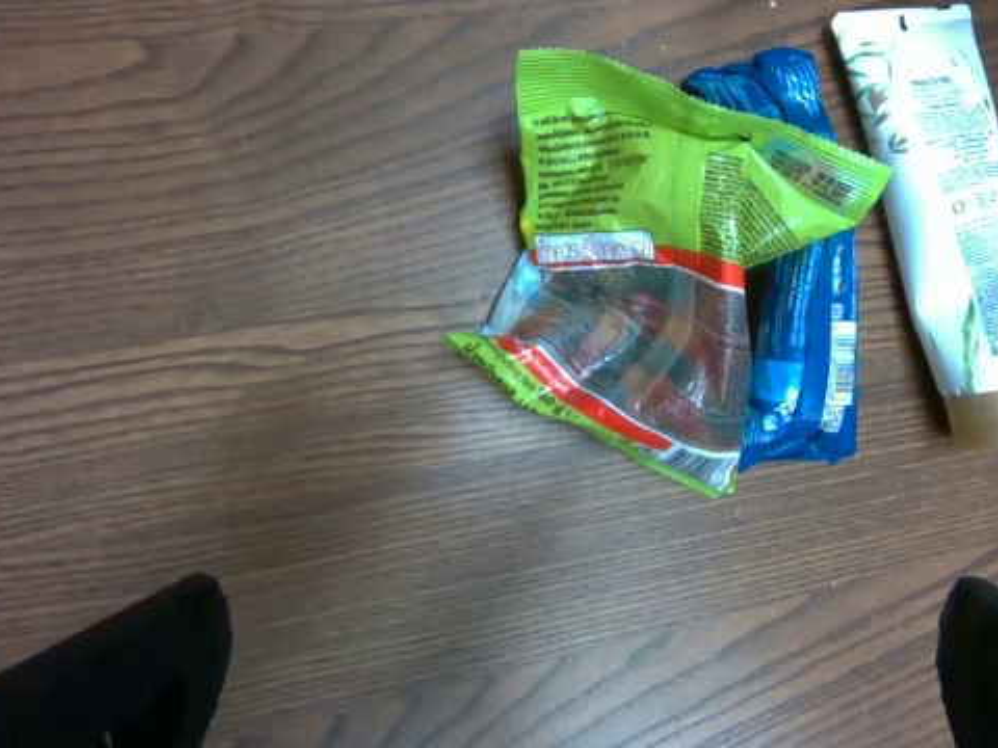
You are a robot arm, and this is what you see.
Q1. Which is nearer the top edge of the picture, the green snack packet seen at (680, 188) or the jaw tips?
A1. The green snack packet seen at (680, 188) is closer to the top edge than the jaw tips.

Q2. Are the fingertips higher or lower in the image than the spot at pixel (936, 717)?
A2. The fingertips are higher in the image.

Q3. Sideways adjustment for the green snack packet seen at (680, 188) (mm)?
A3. 39 mm right, more or less.

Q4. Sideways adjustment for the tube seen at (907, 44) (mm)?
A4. 157 mm right, more or less.

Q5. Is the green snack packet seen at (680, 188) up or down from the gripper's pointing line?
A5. It's up.

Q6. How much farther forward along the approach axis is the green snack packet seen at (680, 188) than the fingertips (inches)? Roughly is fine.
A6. About 7 in along the axis.

